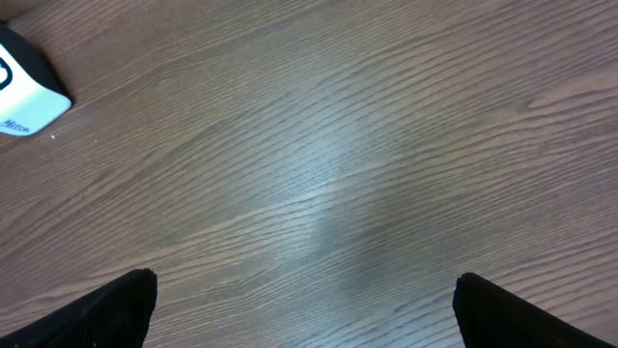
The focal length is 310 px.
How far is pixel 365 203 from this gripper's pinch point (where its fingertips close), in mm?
283

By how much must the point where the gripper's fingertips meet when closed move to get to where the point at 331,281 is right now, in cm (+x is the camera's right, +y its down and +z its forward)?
(3.0, 9.4, 27.6)

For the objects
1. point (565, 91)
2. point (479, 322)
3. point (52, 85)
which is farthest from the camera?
point (52, 85)

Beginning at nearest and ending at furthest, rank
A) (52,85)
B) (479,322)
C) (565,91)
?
(479,322)
(565,91)
(52,85)

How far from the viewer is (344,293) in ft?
1.209

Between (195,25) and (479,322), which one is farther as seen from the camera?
(195,25)

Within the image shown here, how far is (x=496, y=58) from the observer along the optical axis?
356 millimetres

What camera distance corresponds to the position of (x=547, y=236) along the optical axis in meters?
0.343

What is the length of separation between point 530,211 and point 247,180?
0.327 metres

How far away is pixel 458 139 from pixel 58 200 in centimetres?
51.8

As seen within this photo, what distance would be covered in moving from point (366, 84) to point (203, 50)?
21.1cm

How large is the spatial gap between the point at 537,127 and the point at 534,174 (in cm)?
5.3

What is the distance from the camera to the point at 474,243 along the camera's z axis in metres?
0.352

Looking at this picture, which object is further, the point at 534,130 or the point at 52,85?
the point at 52,85

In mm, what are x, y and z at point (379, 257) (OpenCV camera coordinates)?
(86, 99, 365)

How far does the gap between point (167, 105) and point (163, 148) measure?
55 millimetres

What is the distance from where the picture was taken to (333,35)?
0.379m

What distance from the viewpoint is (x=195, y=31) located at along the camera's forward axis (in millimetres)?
401

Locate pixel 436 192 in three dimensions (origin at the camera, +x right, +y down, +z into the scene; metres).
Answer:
(0.150, 0.023, 0.359)

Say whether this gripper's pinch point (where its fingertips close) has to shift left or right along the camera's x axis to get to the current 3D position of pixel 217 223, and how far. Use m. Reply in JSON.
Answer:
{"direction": "left", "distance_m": 0.110}

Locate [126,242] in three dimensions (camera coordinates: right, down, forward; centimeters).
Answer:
(-23.4, 9.0, 40.4)

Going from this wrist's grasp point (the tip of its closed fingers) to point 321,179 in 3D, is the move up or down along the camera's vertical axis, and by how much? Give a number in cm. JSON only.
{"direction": "up", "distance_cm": 2.7}

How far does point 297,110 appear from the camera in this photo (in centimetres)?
38.2

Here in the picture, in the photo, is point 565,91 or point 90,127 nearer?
point 565,91

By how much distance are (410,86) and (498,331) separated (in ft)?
1.090

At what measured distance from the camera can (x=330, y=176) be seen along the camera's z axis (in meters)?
0.375

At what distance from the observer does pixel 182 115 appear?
15.74 inches
